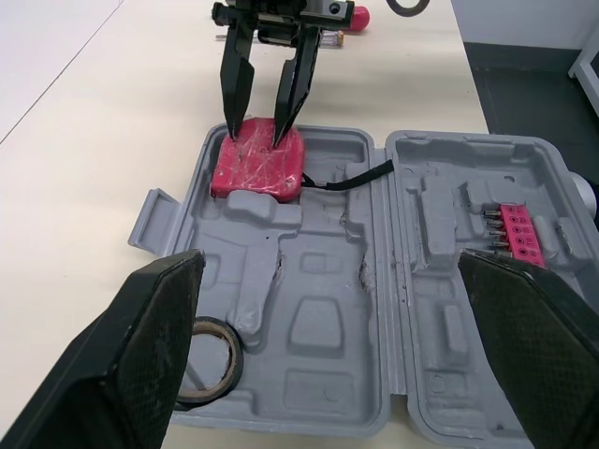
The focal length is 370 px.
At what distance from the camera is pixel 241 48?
23.6 cm

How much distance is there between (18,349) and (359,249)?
19.9 centimetres

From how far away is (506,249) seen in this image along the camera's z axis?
216 mm

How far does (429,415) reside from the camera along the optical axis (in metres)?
0.157

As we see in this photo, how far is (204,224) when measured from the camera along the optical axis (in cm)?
23.5

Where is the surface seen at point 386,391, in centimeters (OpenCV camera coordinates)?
(3.8, 7.3, 16.4)

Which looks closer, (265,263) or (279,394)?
(279,394)

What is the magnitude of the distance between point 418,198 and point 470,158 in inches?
2.42

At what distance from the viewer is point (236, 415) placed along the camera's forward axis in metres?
0.161

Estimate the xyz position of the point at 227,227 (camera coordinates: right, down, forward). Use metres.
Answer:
(-0.046, 0.000, 0.233)

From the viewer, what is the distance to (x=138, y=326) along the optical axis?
2.43 inches

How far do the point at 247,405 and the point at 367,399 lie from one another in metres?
0.056

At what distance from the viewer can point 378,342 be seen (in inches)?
7.08

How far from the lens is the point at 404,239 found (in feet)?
0.692

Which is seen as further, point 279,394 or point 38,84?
point 38,84

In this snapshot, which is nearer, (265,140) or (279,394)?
(279,394)

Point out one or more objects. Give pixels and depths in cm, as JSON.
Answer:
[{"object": "pink tape measure", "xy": [256, 174], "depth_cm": 24.1}, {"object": "tape roll", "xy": [234, 361], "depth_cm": 17.8}]

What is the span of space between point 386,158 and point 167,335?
0.686 ft
